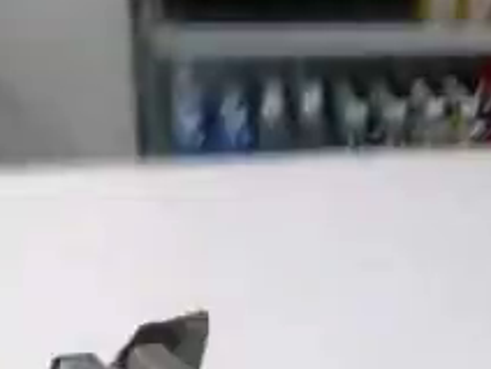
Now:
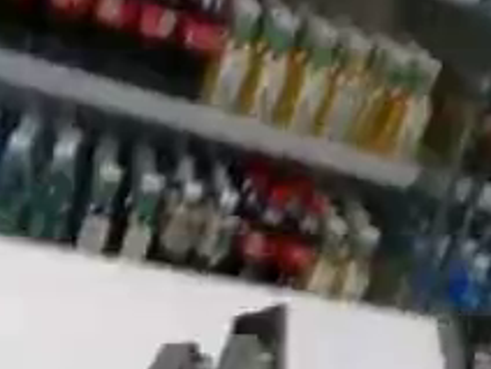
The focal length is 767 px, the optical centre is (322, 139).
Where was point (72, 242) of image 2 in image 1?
hidden
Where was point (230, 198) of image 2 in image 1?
[469, 108]
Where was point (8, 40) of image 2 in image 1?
[238, 17]
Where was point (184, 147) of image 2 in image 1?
[410, 73]
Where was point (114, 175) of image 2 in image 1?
[359, 115]
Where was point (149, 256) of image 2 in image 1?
hidden
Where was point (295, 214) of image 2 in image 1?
out of view
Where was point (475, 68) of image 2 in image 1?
out of view
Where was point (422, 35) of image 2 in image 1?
out of view
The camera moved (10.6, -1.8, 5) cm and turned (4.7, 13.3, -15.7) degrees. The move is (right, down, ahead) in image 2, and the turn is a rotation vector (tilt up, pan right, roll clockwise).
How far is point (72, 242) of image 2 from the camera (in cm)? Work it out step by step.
In image 1: hidden, so can't triangulate
Depth ≈ 133.1 cm
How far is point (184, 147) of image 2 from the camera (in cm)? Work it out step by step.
In image 1: (410, 73)
Lens distortion: small
Without the rotation = (410, 73) rotated by (-4.7, -13.3, 15.7) degrees = (239, 137)
Disparity in x = 239 − 184 = 55 px
Pixels from centre = 239 − 322 = -83 px
Depth = (focal length × move right − pixels from centre × move ahead) ÷ disparity = (767 × 10.6 − (-83) × 5) ÷ 55 = (8130.2 − (-415)) ÷ 55 = 8545.2 ÷ 55 = 155.4 cm
